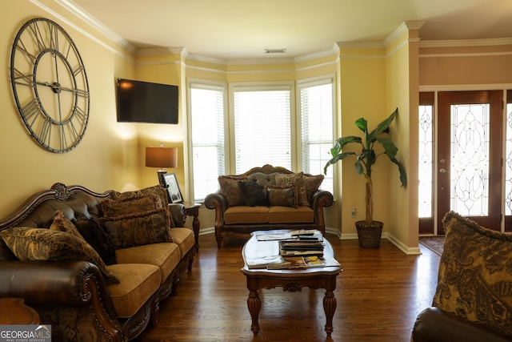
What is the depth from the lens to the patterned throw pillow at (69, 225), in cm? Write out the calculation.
Edges: (49, 227), (84, 239)
Actual size parallel to the image plane: about 25.2 cm
Size in pixels = sqrt((84 - 49)^2 + (239 - 227)^2) = 37 px
Focal length: about 350 px
Depth = focal length * actual size / size in pixels = 350 * 25.2 / 37 = 238.4 cm
